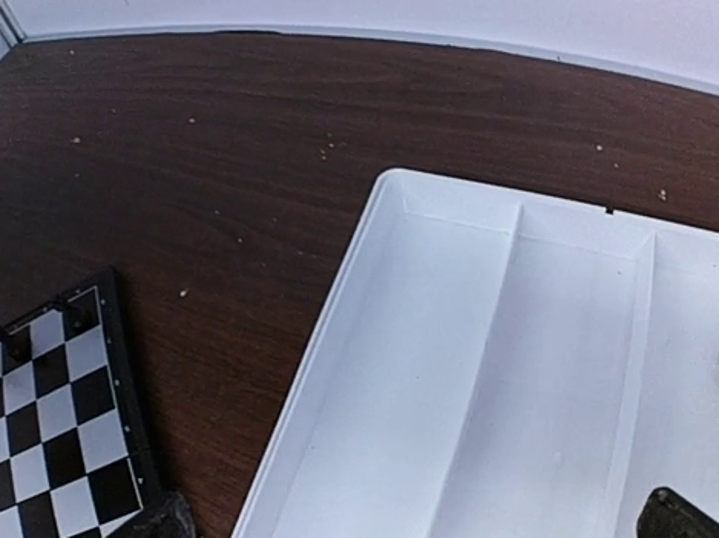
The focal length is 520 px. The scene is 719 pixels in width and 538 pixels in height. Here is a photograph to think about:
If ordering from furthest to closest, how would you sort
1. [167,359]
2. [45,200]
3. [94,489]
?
[45,200], [167,359], [94,489]

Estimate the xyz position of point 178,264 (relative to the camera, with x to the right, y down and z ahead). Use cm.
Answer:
(-12.8, -0.3, 35.3)

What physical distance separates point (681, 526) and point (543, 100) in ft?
1.19

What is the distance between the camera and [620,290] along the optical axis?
0.28 meters

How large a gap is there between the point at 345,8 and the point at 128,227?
0.962 ft

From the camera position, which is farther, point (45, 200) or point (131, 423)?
point (45, 200)

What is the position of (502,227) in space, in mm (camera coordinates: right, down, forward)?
(87, -25, 309)

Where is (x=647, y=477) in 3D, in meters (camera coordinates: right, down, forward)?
(0.145, 0.109, 0.223)

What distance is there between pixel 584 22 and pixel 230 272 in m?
0.36

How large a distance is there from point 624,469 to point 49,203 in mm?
489

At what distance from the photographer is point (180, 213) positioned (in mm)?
379

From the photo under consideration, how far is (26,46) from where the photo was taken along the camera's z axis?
63.8 cm

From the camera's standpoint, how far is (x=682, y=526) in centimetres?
7.2

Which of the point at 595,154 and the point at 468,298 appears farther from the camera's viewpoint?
the point at 595,154

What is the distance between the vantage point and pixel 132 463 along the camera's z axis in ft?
0.87

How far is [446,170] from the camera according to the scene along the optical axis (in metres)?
0.35

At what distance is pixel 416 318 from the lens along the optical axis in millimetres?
296

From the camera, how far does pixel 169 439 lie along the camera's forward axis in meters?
0.29

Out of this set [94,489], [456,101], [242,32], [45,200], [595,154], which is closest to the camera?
[94,489]

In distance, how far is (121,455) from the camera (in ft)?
0.88

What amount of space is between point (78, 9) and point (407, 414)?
0.69m

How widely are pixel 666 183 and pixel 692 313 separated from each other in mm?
105

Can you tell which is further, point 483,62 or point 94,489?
point 483,62
